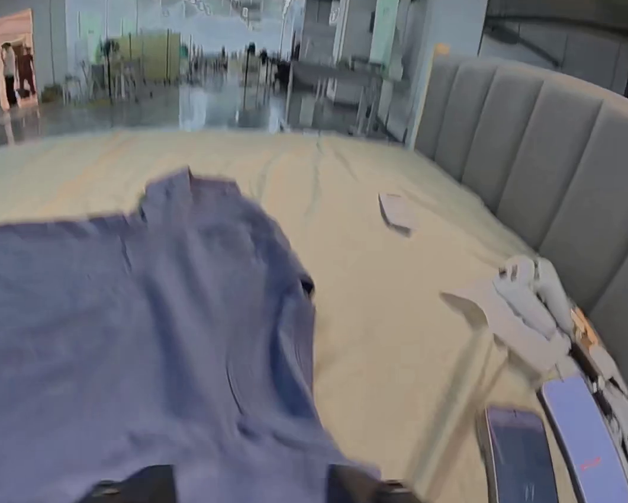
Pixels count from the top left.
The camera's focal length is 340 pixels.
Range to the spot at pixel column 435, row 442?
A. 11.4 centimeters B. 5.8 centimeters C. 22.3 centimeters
C
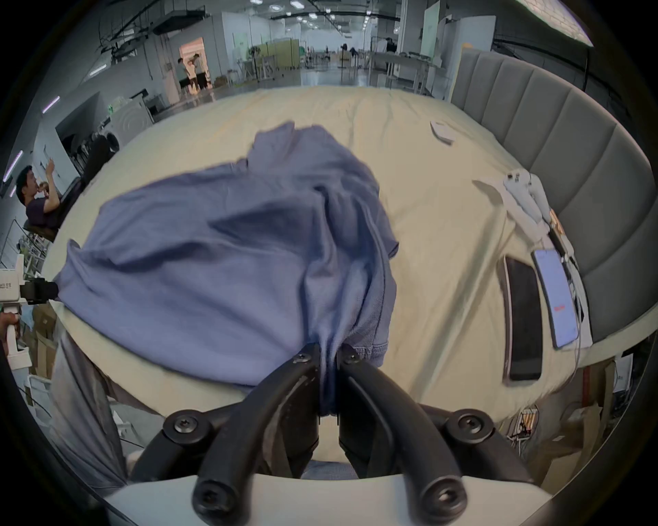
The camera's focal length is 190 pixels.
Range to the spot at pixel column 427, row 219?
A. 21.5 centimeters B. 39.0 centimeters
A
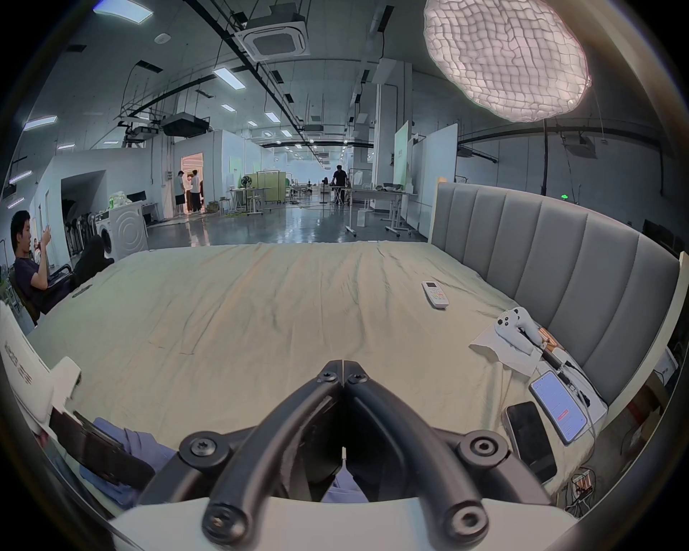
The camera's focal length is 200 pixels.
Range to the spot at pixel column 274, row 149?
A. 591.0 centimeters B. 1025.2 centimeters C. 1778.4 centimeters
A
